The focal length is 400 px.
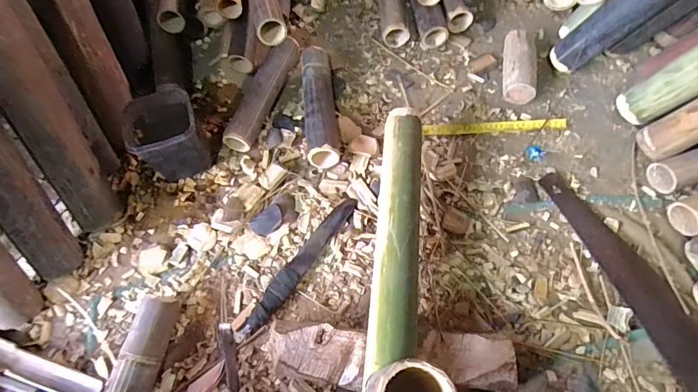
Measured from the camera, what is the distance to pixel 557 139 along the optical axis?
744mm

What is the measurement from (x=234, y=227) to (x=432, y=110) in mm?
433

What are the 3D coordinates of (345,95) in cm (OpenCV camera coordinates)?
(-0.6, -20.2, 81.1)

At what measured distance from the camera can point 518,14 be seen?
89.0 cm

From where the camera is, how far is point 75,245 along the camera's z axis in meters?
0.651

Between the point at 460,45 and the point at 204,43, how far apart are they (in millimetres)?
565

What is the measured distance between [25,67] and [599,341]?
87.9 cm

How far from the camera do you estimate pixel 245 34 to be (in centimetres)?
76.6

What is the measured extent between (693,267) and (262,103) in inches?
29.60

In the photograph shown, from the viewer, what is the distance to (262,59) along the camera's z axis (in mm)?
804

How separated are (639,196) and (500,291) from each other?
0.985 feet

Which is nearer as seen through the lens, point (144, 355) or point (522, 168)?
point (144, 355)

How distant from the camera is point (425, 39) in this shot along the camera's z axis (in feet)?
2.749

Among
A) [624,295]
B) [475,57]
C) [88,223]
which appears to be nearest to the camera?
[624,295]

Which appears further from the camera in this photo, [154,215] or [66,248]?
[154,215]

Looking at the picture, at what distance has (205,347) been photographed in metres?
0.601

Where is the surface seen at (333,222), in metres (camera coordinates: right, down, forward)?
(-0.027, 0.044, 0.678)

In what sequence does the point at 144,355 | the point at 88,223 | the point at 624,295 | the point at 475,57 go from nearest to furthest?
the point at 144,355
the point at 624,295
the point at 88,223
the point at 475,57

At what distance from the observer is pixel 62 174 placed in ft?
2.014

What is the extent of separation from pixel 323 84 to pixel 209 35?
0.344m

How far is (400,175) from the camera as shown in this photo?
60.2cm

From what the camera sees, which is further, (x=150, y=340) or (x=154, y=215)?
(x=154, y=215)

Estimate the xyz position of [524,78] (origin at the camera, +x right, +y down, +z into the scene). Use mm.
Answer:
(324, -217, 741)
